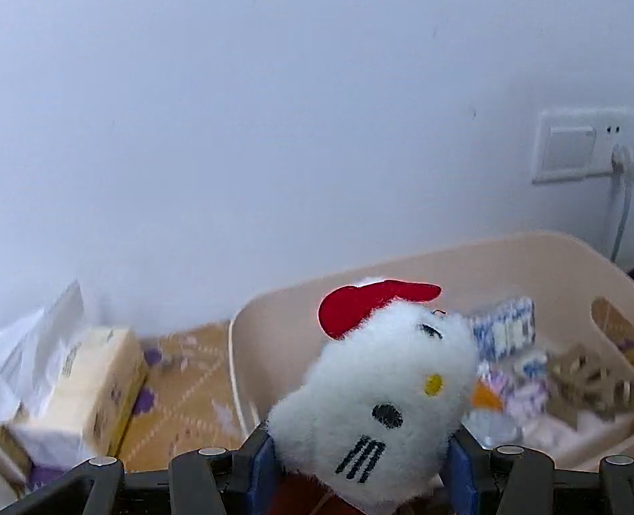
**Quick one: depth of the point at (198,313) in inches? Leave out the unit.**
20.0

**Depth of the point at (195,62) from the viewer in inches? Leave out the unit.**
15.4

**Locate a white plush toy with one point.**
(378,406)

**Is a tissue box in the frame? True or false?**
True.

